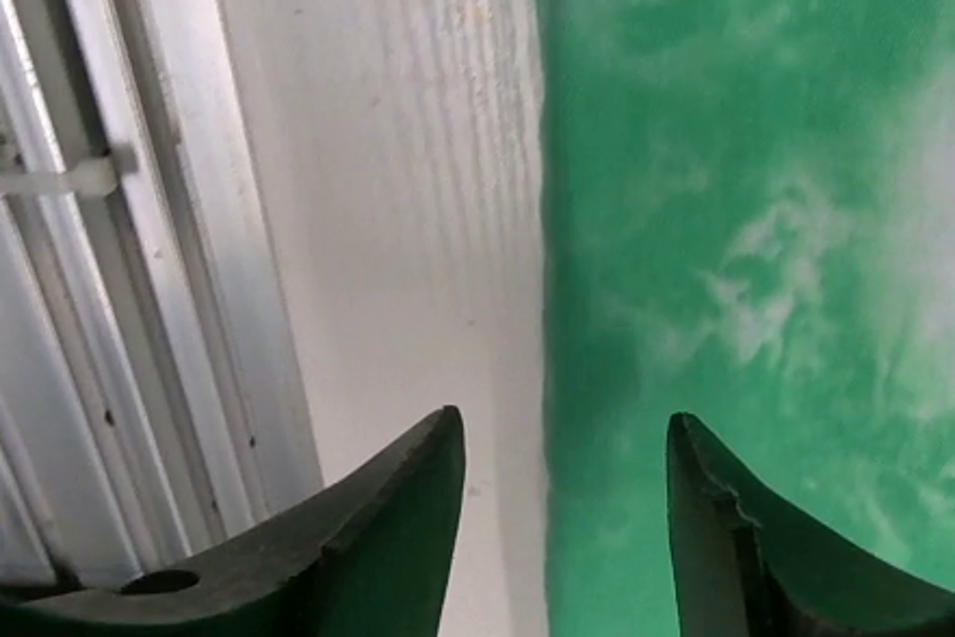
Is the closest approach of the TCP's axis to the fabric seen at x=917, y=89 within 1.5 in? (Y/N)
N

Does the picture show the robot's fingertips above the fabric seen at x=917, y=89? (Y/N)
N

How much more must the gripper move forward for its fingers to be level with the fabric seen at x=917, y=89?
4.7 cm

